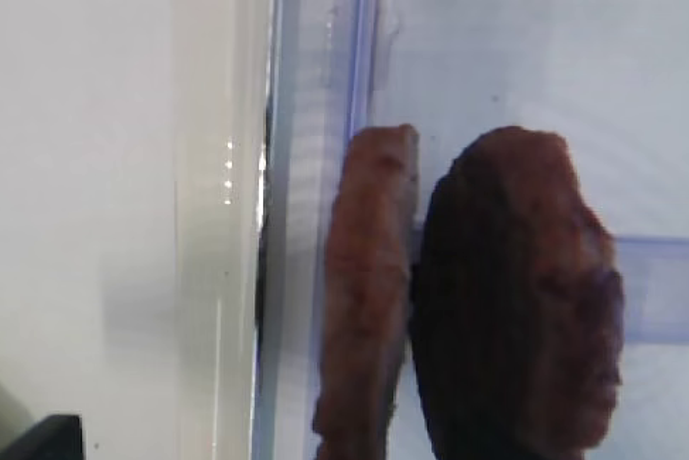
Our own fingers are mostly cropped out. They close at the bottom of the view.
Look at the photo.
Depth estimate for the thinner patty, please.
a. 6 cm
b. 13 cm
b.

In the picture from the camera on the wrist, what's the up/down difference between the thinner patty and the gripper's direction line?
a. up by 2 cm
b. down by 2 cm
a.

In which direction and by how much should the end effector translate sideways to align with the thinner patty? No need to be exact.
Right by 2 cm.

